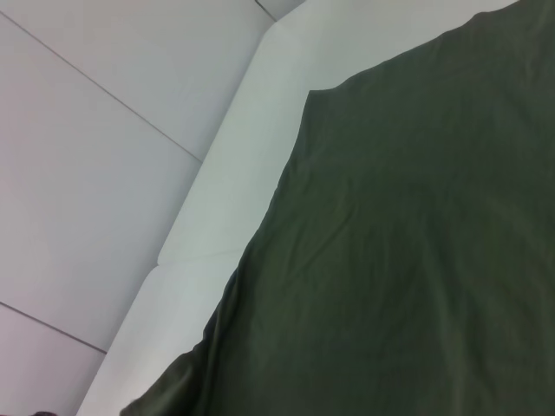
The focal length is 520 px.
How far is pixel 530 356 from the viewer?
0.329 metres

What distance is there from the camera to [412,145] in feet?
1.764

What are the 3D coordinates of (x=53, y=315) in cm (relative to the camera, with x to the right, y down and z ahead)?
(-34.9, 15.9, 80.6)

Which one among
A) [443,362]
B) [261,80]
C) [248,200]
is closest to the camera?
[443,362]

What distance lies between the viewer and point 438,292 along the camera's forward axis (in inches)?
16.08

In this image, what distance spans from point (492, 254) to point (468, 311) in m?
0.047

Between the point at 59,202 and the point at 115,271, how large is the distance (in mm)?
142

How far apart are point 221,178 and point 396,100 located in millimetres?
360

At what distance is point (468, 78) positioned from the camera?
533 millimetres

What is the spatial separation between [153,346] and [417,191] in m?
0.424

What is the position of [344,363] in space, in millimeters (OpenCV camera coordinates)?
(51, 127, 438)

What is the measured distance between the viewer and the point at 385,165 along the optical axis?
21.75 inches

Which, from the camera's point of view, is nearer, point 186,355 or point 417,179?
point 417,179

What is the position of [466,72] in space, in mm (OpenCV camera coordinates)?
(187, -142, 542)

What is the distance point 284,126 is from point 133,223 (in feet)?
1.046

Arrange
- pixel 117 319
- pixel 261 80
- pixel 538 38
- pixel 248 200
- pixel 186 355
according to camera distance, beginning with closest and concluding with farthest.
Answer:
pixel 538 38 < pixel 186 355 < pixel 248 200 < pixel 117 319 < pixel 261 80

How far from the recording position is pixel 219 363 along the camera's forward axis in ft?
1.841

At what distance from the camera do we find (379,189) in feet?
1.761

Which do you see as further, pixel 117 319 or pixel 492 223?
pixel 117 319

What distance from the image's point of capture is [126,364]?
2.454ft

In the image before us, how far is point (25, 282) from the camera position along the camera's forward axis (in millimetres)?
790

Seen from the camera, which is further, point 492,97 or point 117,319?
point 117,319

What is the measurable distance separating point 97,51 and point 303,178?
0.486 meters
